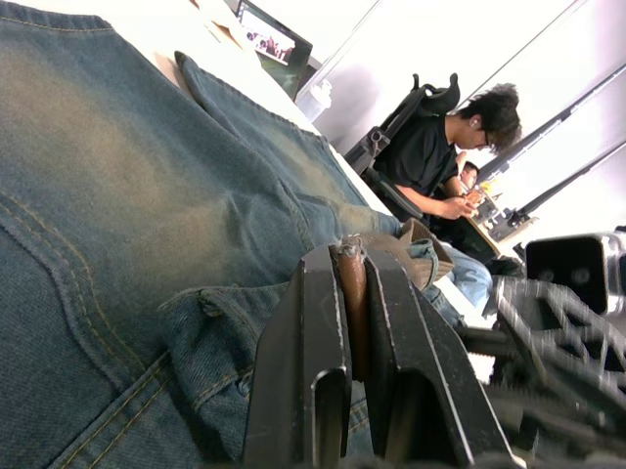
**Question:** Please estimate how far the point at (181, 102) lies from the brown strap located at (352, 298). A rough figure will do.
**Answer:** Somewhere around 0.26 m.

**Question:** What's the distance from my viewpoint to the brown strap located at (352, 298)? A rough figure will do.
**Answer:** About 0.08 m.

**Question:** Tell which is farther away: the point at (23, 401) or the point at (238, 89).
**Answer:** Probably the point at (238, 89).

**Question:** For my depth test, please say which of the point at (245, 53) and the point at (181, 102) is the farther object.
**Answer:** I think the point at (245, 53).

